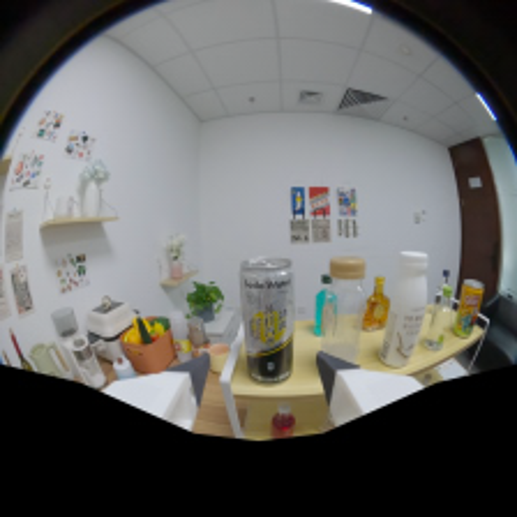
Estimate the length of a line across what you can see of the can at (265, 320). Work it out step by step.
True size ≈ 5.1 cm
Opposite edges: (243, 320), (294, 320)
Size in the image = 294 - 243 = 51 px
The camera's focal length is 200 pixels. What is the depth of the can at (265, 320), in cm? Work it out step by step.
Depth = focal length · true size / size in the image = 200 · 5.1 / 51 = 20.0 cm
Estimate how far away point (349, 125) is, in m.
1.707
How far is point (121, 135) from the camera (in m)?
0.749
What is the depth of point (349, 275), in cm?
18.1
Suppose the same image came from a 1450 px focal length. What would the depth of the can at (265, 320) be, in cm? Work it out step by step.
Depth = focal length · true size / size in the image = 1450 · 5.1 / 51 = 145.0 cm
